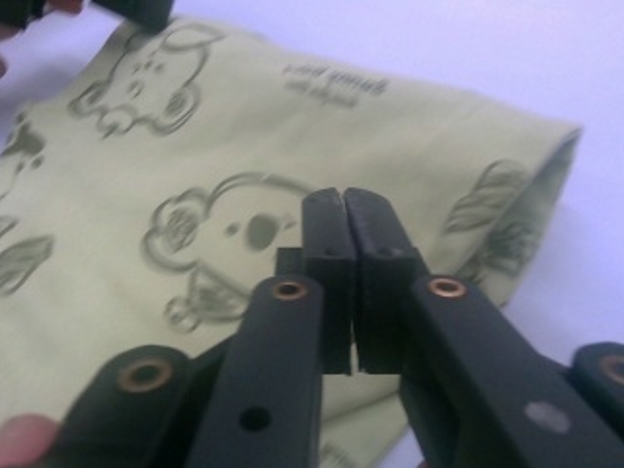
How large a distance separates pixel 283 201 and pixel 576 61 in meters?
0.199

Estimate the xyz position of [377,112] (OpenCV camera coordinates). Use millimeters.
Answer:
(25, -47, 163)

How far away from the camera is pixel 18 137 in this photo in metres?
0.242

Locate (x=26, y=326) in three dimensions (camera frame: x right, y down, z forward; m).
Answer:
(-0.113, 0.037, 0.167)

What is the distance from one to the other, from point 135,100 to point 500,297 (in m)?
0.199

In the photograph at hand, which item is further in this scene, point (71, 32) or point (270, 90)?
point (71, 32)

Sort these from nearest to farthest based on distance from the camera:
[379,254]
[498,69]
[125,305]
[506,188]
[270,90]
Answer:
1. [379,254]
2. [506,188]
3. [125,305]
4. [270,90]
5. [498,69]

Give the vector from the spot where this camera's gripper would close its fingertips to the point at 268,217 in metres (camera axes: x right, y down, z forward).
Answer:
(-0.026, -0.013, 0.054)

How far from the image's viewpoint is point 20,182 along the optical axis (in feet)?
0.723

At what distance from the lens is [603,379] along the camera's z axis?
5.6 cm

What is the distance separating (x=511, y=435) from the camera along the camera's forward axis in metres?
0.046

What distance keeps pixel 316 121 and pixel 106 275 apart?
0.353 feet

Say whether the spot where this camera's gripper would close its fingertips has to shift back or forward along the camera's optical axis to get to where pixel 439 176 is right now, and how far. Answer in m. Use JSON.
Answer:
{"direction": "forward", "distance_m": 0.027}

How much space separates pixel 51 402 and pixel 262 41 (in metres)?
0.178

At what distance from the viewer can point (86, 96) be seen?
0.794 ft

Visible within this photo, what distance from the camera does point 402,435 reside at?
0.355 feet

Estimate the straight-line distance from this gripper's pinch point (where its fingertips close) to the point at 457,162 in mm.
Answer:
57

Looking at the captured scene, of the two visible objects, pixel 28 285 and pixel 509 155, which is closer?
pixel 509 155

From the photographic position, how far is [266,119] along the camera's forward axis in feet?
0.607

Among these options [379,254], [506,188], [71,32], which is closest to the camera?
[379,254]

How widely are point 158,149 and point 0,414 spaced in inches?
4.84

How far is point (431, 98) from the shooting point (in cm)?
15.7

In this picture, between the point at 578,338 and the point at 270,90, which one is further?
the point at 270,90

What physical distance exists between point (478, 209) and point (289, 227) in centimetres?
6.8

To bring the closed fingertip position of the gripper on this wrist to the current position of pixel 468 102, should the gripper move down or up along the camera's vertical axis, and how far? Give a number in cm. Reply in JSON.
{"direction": "up", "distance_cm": 5.4}

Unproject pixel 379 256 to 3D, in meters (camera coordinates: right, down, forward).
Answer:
(0.013, 0.004, 0.079)

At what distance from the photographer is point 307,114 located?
0.177 metres
